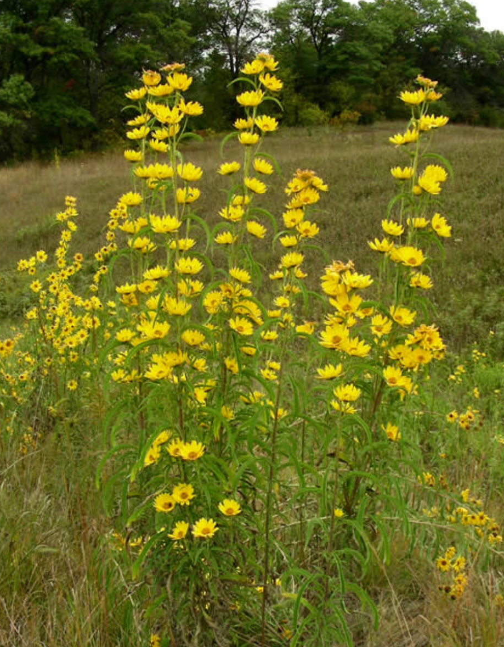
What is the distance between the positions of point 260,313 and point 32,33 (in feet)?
89.9

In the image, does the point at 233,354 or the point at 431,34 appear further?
the point at 431,34

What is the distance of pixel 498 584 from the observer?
1.97 meters

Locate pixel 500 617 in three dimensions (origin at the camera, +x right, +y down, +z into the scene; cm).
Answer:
(77, 90, 180)

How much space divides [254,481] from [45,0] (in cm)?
2704

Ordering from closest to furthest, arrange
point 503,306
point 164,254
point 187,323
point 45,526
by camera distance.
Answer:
point 187,323 → point 45,526 → point 503,306 → point 164,254

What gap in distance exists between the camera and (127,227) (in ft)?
5.98

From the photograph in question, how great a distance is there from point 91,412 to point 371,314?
5.77 ft

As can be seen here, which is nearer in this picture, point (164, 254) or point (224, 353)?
point (224, 353)

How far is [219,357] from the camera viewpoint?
63.2 inches

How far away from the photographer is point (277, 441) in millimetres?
1580

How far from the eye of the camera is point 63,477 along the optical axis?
2459 mm

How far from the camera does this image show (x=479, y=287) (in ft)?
19.0

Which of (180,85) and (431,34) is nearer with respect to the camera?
(180,85)

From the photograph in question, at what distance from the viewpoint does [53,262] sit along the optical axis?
9448mm

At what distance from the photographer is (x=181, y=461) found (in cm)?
153

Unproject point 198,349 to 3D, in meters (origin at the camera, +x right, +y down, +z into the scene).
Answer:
(-0.15, 0.07, 1.66)

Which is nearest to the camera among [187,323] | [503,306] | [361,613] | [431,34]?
[187,323]

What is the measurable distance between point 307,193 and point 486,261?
4.98 meters

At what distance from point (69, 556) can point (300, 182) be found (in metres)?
1.45

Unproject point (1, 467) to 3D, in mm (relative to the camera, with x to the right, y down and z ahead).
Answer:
(-1095, 628, 2568)

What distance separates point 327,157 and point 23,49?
56.9 feet

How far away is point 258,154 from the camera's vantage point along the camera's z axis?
162cm
